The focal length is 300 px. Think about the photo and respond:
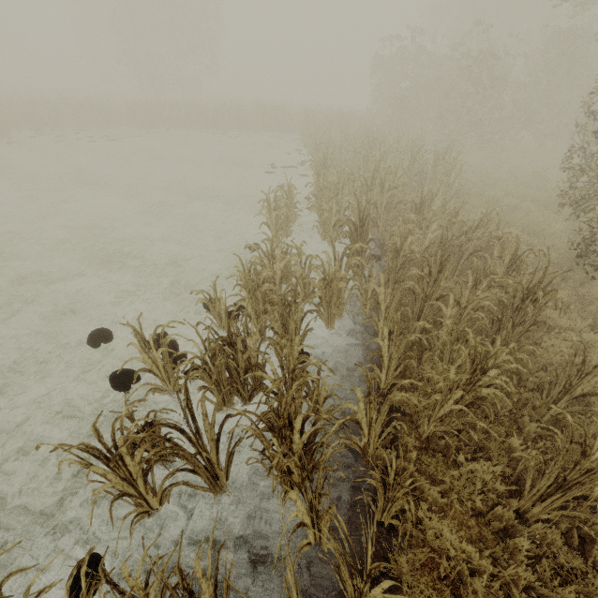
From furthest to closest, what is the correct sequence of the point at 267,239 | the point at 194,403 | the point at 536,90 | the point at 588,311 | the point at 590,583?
the point at 536,90 > the point at 267,239 > the point at 588,311 > the point at 194,403 > the point at 590,583

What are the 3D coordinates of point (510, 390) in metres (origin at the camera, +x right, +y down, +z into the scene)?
(2.23, 0.96, 3.17)

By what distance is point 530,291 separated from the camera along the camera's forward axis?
14.3 feet

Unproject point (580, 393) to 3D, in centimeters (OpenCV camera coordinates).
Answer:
(360, 120, 383)

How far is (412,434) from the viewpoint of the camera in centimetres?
396

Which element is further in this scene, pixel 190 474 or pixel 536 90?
pixel 536 90

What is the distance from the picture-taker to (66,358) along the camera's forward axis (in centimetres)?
569

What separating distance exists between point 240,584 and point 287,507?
2.63ft

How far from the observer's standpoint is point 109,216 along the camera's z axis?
1093 cm

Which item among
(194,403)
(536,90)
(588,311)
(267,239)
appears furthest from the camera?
(536,90)

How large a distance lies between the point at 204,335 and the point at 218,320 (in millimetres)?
698

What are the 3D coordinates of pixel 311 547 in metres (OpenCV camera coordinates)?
(0.14, 2.66, 3.21)

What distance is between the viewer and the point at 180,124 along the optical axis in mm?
23042

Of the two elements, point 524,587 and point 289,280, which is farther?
point 289,280

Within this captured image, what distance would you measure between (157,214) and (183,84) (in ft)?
112

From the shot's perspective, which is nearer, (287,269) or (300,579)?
(300,579)

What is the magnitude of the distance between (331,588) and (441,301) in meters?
5.10

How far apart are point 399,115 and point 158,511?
23.6 m

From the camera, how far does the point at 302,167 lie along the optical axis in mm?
16544

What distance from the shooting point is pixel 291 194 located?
920 centimetres

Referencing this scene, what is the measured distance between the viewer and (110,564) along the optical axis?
10.5 feet

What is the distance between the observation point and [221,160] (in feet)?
56.7
